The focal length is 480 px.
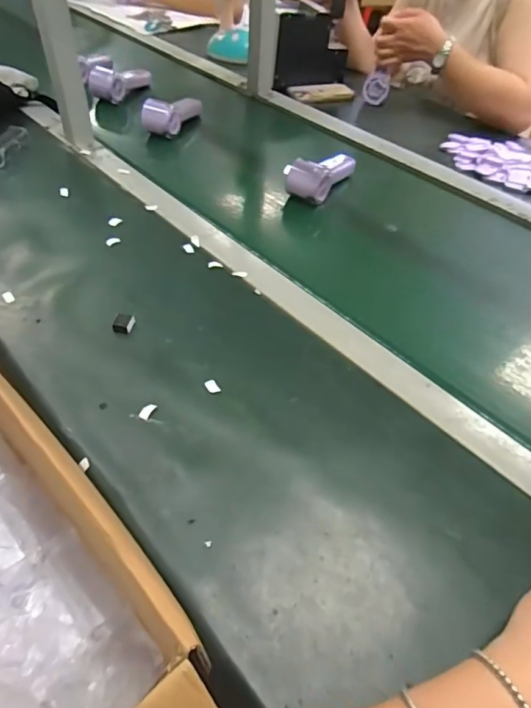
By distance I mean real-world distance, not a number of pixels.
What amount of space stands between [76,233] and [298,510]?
52.9 centimetres

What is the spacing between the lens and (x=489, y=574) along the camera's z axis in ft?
1.259

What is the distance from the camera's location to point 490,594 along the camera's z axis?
36.9cm

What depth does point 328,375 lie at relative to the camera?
1.784 feet

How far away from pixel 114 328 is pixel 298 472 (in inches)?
11.15

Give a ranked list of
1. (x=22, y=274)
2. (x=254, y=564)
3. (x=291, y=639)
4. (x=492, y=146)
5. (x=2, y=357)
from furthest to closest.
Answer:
1. (x=492, y=146)
2. (x=22, y=274)
3. (x=2, y=357)
4. (x=254, y=564)
5. (x=291, y=639)

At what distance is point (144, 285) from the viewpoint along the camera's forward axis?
654mm

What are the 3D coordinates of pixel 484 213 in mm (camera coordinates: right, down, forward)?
(361, -227, 833)

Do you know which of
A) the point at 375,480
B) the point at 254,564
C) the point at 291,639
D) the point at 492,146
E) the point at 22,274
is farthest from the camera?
the point at 492,146

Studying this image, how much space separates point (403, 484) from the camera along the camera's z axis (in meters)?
0.461

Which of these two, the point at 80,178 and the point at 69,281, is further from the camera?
the point at 80,178

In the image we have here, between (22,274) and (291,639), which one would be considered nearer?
(291,639)

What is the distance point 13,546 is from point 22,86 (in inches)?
38.29

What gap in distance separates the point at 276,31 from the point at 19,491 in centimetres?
104.9

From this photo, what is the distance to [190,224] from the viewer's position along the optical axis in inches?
29.36

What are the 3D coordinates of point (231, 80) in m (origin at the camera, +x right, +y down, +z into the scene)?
(-0.081, -0.633, 1.191)

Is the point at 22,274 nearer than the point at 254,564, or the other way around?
the point at 254,564

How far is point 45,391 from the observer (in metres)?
0.514

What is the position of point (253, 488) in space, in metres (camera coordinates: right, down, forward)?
(-0.012, 0.129, 0.447)

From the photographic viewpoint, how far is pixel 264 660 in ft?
1.137

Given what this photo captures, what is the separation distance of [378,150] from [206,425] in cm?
70.7

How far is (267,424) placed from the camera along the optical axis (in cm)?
49.7

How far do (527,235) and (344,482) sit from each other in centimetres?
55.9
